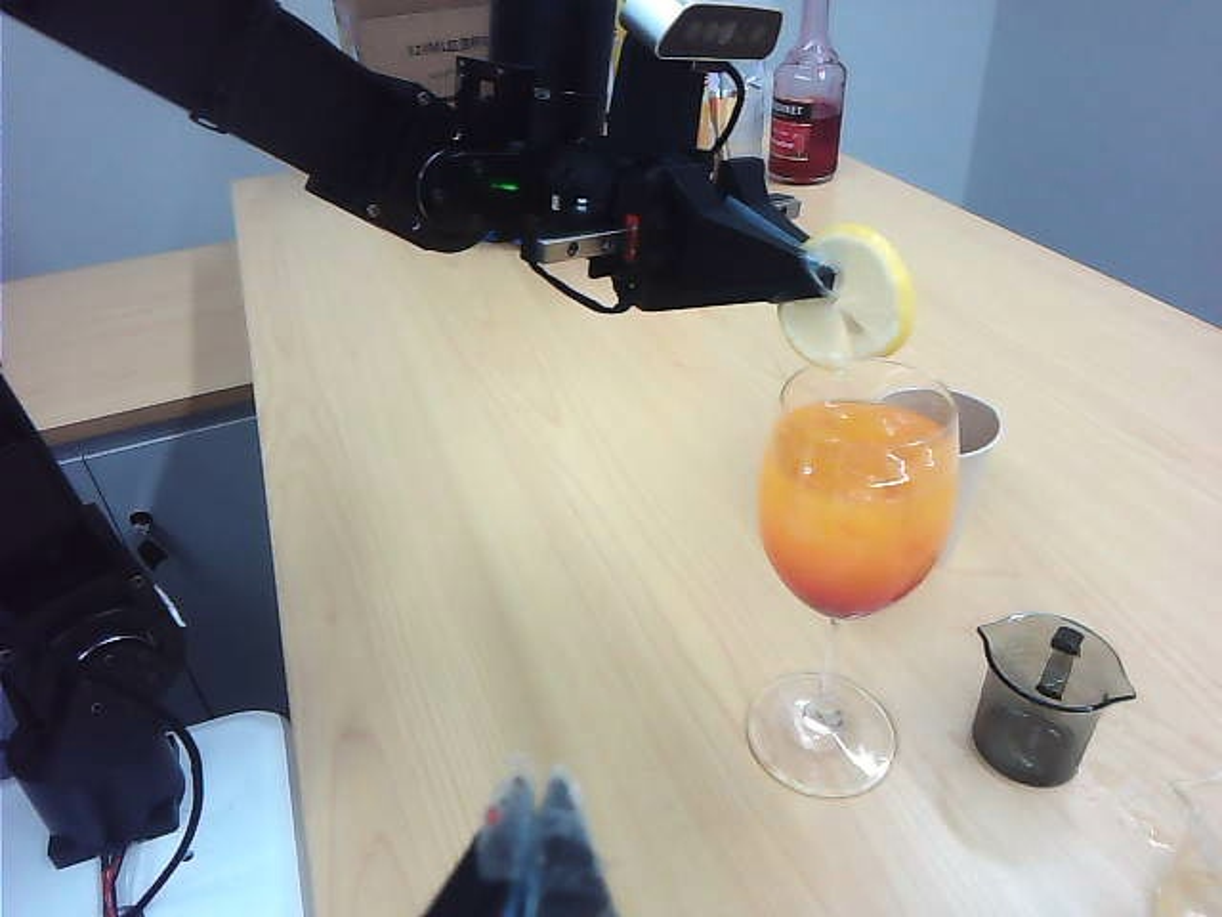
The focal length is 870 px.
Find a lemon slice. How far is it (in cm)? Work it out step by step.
Position in the image: (860, 323)
Edges: (846, 224), (846, 362)
Size in the image = 362 - 224 = 138 px
Real size ≈ 5.3 cm
Distance from the camera = focal length * real size / size in the image = 870 * 5.3 / 138 = 33.4 cm
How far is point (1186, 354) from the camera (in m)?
0.732
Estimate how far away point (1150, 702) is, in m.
0.451
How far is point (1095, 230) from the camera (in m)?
2.188
